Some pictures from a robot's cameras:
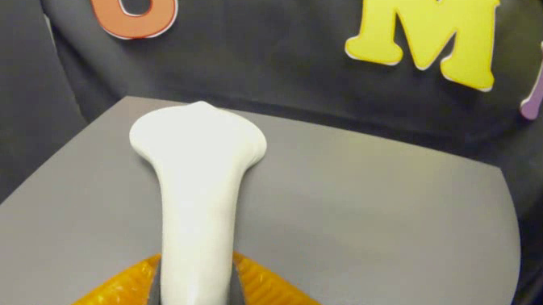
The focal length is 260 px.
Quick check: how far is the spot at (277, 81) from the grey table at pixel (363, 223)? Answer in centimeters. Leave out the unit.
45.3

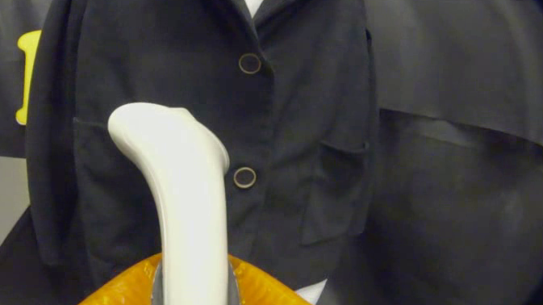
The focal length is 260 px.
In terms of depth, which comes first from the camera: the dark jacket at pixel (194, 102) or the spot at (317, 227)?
dark jacket at pixel (194, 102)

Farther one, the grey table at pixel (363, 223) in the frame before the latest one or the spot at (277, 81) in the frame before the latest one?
spot at (277, 81) in the frame before the latest one

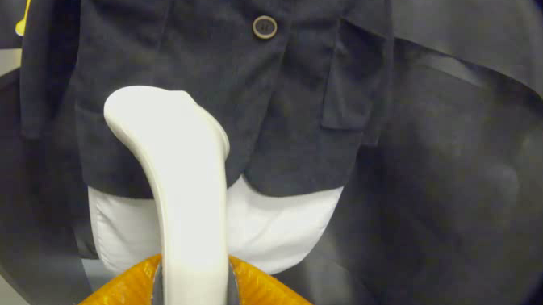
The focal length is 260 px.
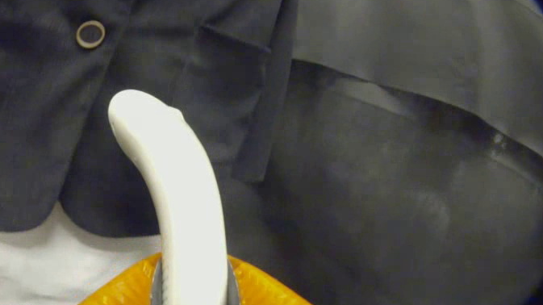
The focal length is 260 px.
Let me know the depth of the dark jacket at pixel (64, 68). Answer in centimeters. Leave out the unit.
12.4

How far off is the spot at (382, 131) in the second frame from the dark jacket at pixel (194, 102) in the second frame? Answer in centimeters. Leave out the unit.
53.8

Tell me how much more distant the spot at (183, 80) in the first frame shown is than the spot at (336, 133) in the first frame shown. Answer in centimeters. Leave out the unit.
30.8

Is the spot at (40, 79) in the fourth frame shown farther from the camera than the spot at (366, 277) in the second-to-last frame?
no

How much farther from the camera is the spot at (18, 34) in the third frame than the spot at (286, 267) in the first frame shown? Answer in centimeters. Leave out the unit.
20.5

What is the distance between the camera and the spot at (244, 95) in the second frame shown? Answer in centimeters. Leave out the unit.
23.6

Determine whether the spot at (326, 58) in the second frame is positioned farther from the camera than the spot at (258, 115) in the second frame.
yes

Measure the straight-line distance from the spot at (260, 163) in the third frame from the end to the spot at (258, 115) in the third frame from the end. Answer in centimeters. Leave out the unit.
5.1

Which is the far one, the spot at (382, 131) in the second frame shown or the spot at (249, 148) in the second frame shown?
spot at (382, 131) in the second frame shown

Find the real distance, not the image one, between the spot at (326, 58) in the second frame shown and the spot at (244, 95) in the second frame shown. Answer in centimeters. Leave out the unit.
12.9

